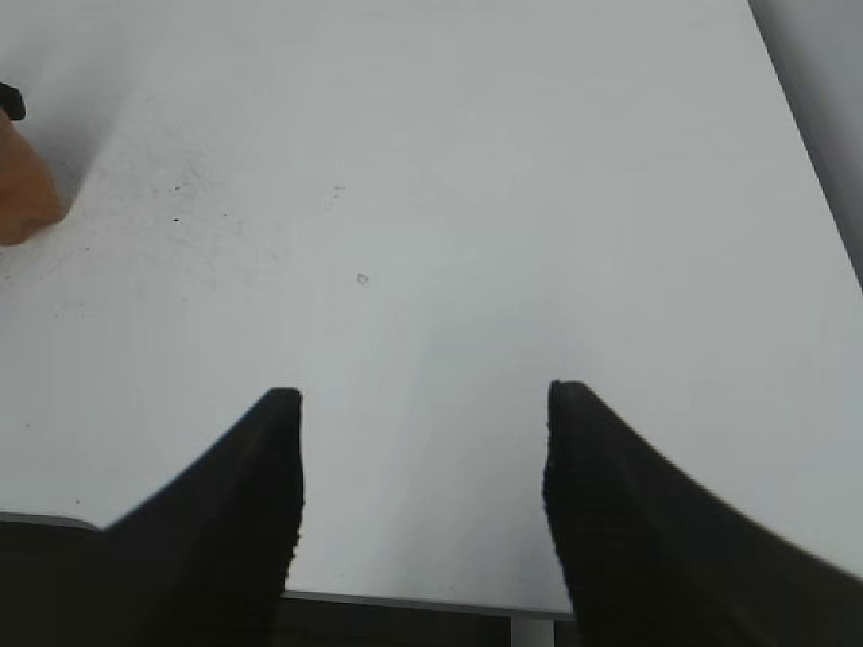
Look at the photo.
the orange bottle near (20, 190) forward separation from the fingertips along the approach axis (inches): 12.0
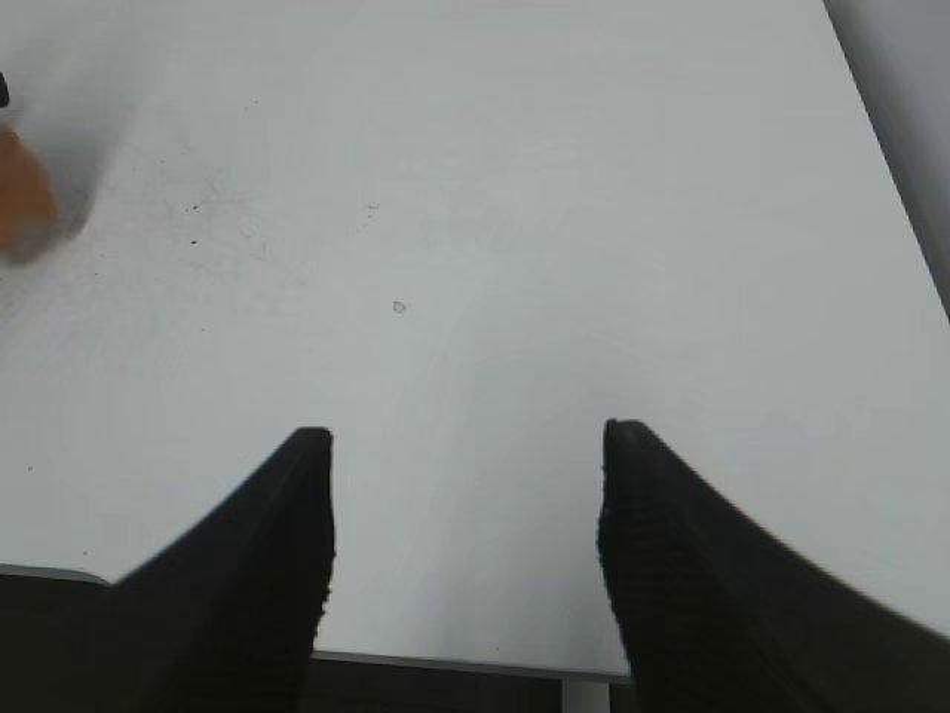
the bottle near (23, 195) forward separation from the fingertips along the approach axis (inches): 12.2
